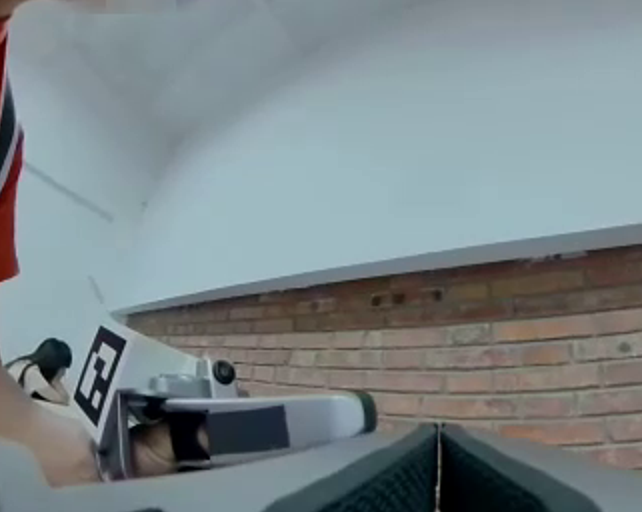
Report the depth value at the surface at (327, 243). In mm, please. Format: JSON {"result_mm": 924}
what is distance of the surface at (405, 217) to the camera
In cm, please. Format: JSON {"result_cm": 77.3}
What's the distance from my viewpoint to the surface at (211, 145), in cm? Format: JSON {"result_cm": 220.3}
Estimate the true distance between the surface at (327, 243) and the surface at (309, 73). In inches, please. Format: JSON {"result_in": 53.0}
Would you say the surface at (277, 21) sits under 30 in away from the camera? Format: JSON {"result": false}
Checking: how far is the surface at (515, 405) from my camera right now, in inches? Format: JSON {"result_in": 20.3}
